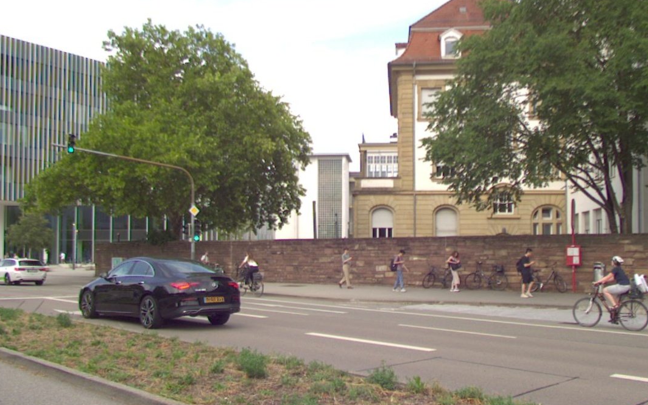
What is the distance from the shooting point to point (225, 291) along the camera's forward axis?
11.7 m

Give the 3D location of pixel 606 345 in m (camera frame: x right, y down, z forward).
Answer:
(5.28, 2.58, 11.13)

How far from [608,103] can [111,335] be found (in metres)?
16.3

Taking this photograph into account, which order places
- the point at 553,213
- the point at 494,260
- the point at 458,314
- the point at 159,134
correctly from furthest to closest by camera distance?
the point at 553,213 > the point at 159,134 > the point at 494,260 > the point at 458,314

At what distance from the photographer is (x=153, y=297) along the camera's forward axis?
475 inches

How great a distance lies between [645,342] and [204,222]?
95.5 feet

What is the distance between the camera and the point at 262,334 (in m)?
11.6

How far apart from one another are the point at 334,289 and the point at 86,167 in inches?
625

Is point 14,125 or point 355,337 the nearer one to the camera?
point 355,337

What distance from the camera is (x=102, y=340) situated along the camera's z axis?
381 inches

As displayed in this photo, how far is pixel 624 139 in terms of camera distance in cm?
2330

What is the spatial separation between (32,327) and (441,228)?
3614 cm

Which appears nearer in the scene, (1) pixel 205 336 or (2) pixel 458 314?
(1) pixel 205 336

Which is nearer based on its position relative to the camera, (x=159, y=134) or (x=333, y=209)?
(x=159, y=134)

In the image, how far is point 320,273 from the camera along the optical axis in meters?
30.3

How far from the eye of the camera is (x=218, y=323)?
12.9 metres

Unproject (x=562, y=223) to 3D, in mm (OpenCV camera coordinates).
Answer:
(16972, 1464, 42885)

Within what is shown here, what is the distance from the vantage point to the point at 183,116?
1390 inches

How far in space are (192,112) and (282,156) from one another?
20.2 feet

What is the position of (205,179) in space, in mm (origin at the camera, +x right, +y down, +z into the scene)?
(-6358, -1176, 32999)

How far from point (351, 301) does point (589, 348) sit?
12.0 metres

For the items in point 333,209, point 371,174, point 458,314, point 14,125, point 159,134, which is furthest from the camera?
point 14,125

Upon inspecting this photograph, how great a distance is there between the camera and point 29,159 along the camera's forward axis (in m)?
78.4
